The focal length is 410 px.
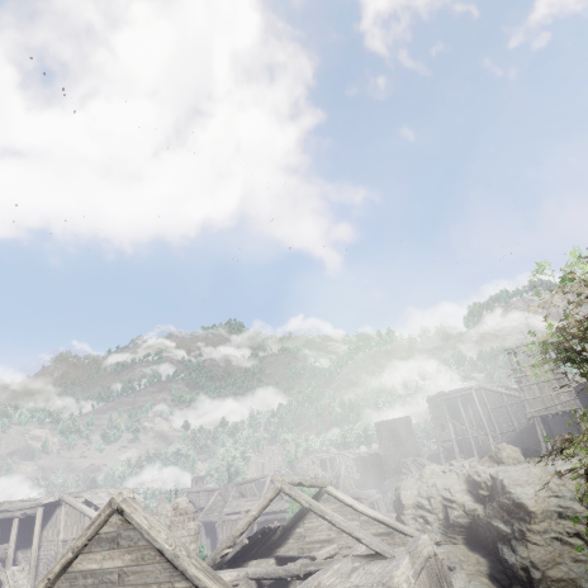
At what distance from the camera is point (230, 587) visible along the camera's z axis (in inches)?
348

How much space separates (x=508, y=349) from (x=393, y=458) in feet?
127

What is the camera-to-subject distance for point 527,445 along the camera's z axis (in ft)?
161

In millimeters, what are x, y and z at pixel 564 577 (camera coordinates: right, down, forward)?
(13339, 13944, 21244)

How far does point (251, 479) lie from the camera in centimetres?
5150

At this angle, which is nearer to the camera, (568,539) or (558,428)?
(568,539)

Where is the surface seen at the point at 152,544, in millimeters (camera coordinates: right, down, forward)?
(-3219, 5679, 9637)

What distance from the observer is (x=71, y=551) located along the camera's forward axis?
10382mm

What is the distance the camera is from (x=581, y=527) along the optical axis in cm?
2255

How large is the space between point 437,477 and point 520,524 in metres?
6.77

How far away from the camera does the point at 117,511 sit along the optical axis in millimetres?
10319

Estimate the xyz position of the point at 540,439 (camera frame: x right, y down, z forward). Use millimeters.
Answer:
(18718, 11006, 31921)

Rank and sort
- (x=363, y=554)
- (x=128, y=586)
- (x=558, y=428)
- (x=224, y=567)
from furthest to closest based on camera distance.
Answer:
(x=558, y=428)
(x=224, y=567)
(x=363, y=554)
(x=128, y=586)

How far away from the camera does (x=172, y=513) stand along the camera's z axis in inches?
825

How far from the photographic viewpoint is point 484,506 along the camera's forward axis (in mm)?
26373

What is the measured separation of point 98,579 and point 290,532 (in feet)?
46.0

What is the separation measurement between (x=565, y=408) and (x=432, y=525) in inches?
535

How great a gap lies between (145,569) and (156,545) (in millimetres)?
559

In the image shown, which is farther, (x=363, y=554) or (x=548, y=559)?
(x=548, y=559)

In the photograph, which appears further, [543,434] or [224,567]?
[543,434]

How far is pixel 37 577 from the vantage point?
1288 inches

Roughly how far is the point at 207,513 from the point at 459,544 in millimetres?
31976

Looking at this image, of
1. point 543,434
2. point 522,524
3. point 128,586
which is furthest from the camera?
point 543,434
